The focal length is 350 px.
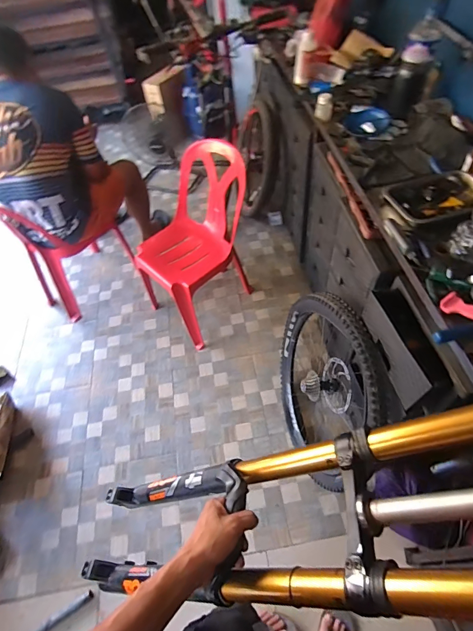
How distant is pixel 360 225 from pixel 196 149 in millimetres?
792

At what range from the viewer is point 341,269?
1313 mm

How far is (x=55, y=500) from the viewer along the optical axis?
142.0 centimetres

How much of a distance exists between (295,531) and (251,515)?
0.95 m

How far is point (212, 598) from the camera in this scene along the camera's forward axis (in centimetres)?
51.8

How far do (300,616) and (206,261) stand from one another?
1.31 meters

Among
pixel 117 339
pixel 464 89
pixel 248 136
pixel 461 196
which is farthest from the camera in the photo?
pixel 248 136

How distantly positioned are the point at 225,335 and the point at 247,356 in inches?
6.35

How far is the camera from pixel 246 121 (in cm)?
222.6

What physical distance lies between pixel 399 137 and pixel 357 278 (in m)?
0.48

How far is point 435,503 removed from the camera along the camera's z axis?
0.39 m

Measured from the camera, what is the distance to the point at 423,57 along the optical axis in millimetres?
1078

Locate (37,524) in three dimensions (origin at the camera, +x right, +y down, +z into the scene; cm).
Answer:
(-77.1, 81.2, 137.4)

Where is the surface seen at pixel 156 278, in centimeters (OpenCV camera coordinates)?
(-35.5, -16.5, 156.6)

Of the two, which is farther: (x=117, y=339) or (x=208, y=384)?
(x=117, y=339)

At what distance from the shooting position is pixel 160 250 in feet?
5.37

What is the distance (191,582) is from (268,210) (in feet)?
7.20

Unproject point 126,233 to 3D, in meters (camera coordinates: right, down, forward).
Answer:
(-0.698, -0.519, 2.252)

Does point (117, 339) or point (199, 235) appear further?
point (117, 339)

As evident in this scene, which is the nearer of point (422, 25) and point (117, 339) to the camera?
point (422, 25)

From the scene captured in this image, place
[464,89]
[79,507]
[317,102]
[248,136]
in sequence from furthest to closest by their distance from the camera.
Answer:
[248,136] > [79,507] > [317,102] > [464,89]

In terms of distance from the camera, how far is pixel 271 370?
1647 millimetres

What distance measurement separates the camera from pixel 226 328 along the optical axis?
1833mm
